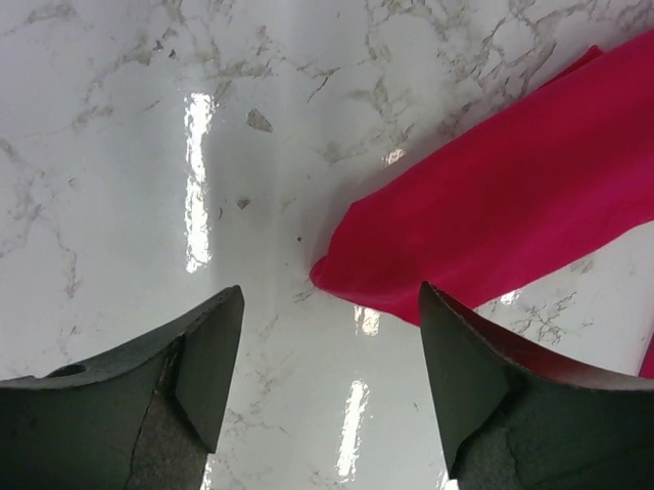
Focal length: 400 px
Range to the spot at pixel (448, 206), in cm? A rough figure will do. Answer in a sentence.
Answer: From the lens, the spot at pixel (448, 206) is about 15 cm away.
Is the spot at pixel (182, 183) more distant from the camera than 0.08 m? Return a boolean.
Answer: true
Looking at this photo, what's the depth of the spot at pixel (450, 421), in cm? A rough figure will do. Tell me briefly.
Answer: The spot at pixel (450, 421) sits 11 cm from the camera.
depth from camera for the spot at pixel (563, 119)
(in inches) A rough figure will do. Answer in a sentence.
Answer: The spot at pixel (563, 119) lies at roughly 6 in from the camera.
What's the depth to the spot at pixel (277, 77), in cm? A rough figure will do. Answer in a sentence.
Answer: The distance from the camera to the spot at pixel (277, 77) is 15 cm.
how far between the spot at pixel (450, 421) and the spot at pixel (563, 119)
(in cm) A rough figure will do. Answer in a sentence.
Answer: As the crow flies, the spot at pixel (450, 421) to the spot at pixel (563, 119) is 11 cm.
